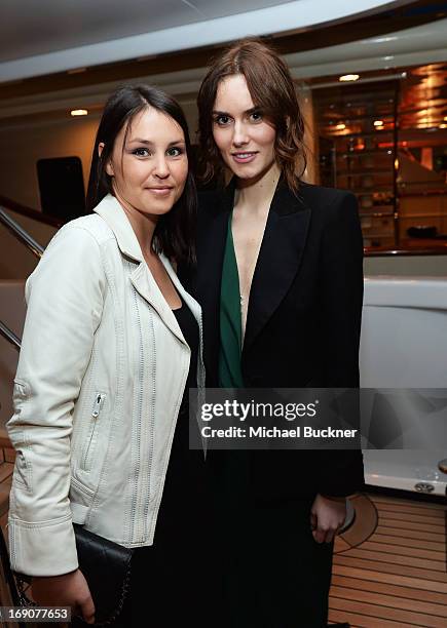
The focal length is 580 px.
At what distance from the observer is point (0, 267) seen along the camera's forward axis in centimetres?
588

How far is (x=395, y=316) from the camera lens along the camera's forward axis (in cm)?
286

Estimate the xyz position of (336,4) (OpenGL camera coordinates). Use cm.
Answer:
(62, 170, -316)

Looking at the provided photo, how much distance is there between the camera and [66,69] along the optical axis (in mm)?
4023

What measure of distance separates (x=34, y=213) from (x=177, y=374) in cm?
539

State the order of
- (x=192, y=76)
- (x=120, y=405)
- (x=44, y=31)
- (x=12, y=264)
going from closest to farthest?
(x=120, y=405)
(x=44, y=31)
(x=192, y=76)
(x=12, y=264)

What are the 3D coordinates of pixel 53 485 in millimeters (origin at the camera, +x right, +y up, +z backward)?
(-324, -329, -1101)

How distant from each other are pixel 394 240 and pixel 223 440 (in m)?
7.09

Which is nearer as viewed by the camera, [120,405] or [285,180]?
[120,405]

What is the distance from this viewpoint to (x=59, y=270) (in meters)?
1.10

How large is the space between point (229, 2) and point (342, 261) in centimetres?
243

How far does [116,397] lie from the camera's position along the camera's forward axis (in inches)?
46.3

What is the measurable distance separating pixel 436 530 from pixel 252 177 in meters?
2.11

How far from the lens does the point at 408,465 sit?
301cm

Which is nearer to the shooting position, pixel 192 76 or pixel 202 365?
pixel 202 365

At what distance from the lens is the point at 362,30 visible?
4.01 meters

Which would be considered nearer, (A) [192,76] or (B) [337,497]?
(B) [337,497]

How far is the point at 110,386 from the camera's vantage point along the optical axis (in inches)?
46.0

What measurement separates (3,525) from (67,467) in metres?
1.61

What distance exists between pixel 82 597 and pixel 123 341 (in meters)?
0.53

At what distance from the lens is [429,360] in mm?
2854

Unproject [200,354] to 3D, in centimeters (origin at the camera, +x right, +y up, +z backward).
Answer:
(-6, -10, -143)

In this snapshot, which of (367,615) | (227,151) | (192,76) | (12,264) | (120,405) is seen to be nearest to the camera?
(120,405)
